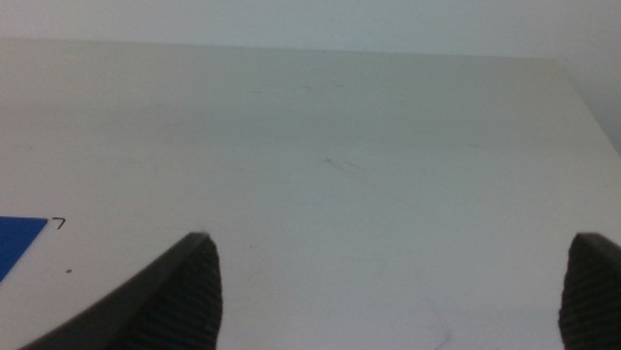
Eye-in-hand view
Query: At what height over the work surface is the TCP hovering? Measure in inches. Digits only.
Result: 6.5
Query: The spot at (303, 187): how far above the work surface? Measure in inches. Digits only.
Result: 0.0
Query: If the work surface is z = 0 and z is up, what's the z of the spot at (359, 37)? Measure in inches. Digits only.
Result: 0.7
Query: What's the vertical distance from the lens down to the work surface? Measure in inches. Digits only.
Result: 9.7
